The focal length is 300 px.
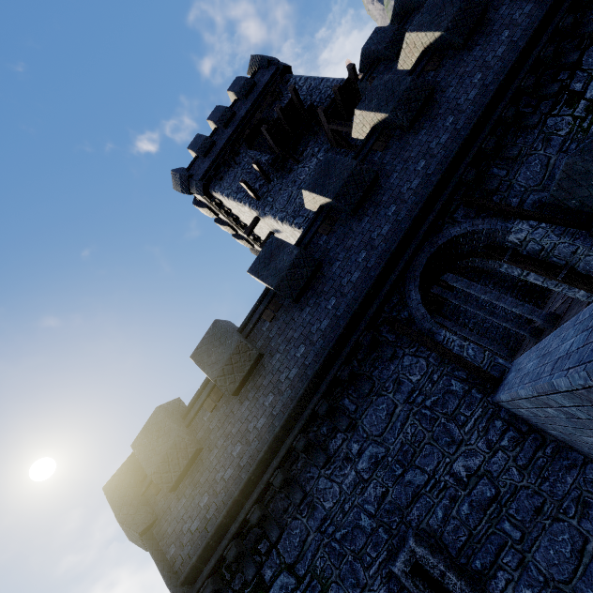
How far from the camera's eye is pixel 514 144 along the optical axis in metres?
7.77

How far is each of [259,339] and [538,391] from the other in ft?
21.3

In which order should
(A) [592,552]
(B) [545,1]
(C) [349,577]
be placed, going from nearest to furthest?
(A) [592,552], (C) [349,577], (B) [545,1]

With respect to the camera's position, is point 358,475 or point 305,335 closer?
point 358,475

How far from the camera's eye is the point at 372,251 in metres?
7.95

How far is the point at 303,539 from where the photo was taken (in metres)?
6.87

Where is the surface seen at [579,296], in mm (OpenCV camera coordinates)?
(7331, 9, 7759)

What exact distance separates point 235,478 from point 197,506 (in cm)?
130

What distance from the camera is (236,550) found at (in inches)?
279

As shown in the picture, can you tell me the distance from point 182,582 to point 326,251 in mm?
8945

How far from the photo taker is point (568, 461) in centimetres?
546

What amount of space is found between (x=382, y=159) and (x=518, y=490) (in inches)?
331

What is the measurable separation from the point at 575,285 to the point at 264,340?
8.03 m

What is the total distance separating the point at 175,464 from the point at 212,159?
18.5 m

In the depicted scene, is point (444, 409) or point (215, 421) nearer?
point (444, 409)

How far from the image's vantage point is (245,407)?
8038 millimetres

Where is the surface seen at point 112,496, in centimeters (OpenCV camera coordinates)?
(-512, 556, 837)

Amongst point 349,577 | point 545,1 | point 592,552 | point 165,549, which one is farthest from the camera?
point 545,1

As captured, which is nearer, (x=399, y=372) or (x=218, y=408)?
(x=399, y=372)

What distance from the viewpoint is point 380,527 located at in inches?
249

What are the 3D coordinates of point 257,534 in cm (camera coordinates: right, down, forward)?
(-95, 578, 733)

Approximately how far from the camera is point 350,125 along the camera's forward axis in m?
14.5

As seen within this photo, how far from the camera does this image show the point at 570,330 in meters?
3.05
